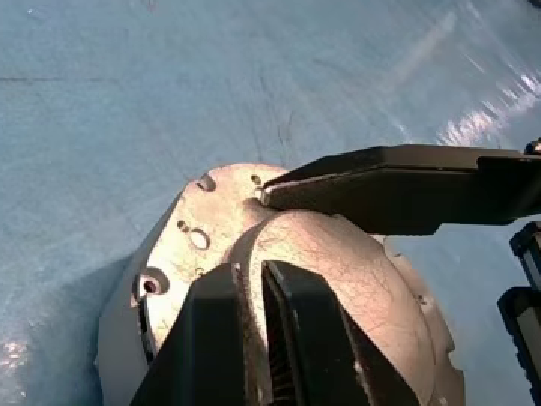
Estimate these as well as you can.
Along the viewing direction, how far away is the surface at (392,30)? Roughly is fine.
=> 40 cm
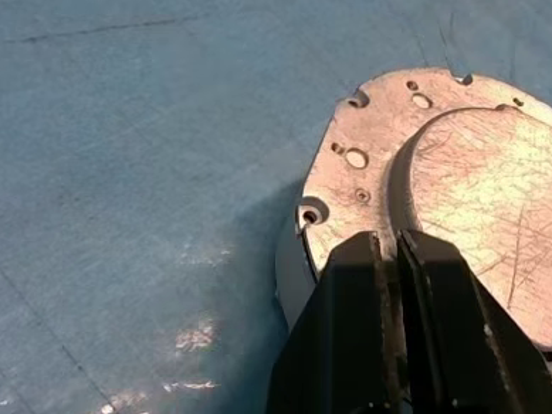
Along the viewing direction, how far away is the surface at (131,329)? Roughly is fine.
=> 13 cm
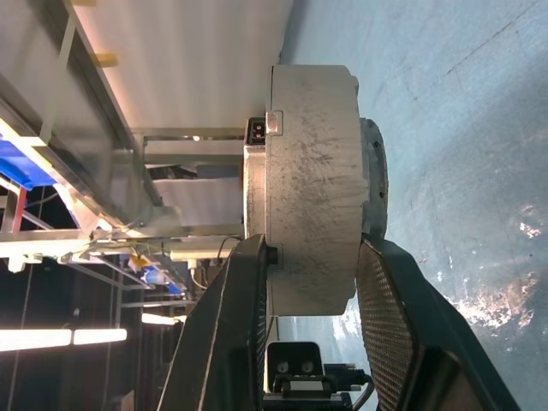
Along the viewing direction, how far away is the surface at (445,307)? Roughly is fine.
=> 7 cm
